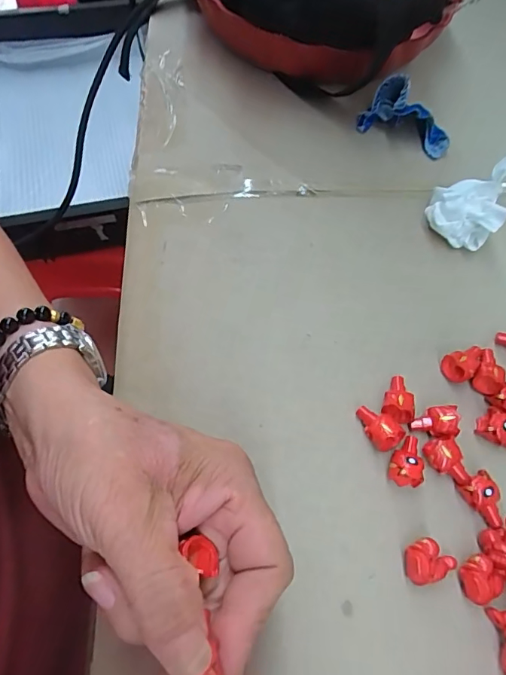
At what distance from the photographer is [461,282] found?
0.302 metres

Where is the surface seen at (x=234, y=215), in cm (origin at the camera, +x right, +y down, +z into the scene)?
(-1.3, -8.5, 32.6)

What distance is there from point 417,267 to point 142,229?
7.36 inches

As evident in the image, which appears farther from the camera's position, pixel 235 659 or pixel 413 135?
pixel 413 135

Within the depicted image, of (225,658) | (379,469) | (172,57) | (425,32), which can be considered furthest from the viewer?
(172,57)

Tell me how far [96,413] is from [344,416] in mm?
136

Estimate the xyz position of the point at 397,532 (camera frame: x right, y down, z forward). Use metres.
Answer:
(0.071, 0.097, 0.229)

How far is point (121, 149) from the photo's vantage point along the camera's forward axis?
0.642 m

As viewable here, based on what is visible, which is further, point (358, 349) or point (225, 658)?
point (358, 349)

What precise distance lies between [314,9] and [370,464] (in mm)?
314

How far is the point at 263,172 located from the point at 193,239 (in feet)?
0.244

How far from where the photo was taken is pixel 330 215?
0.325m

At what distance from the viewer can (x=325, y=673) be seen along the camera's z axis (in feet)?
0.662

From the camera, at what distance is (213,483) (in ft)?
0.573

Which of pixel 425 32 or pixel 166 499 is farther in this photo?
pixel 425 32

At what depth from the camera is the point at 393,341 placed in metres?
0.278

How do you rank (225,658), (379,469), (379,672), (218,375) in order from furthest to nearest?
(218,375) → (379,469) → (379,672) → (225,658)

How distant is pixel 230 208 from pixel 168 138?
0.265 feet

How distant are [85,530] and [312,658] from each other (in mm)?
120

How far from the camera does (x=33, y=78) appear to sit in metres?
0.749

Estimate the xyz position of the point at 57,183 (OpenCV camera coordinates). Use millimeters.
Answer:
(-330, -260, 785)

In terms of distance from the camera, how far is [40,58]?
0.739 meters

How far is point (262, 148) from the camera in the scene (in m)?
0.353
